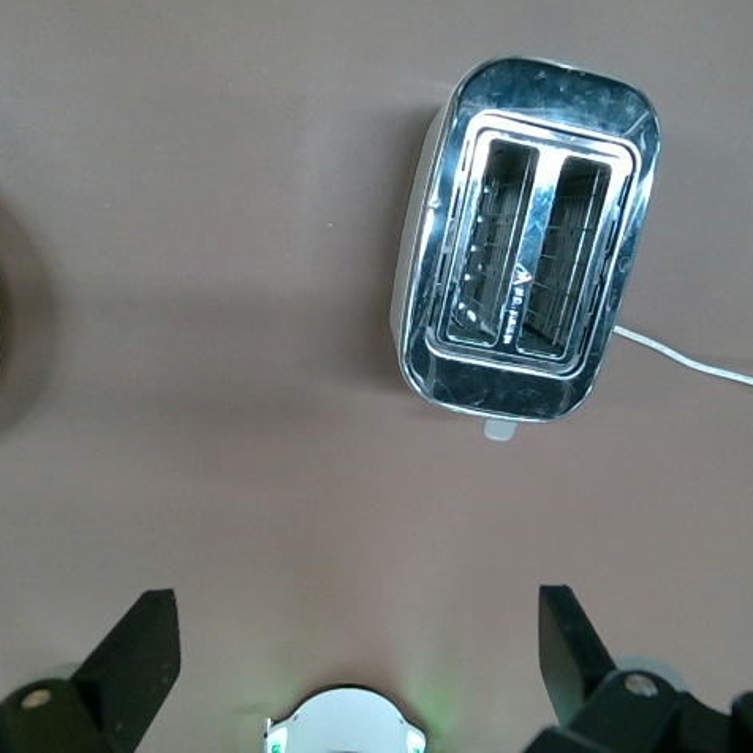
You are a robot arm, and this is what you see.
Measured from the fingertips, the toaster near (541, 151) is 13.4 in away.
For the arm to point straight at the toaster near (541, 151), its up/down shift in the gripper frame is 7.1 in up.
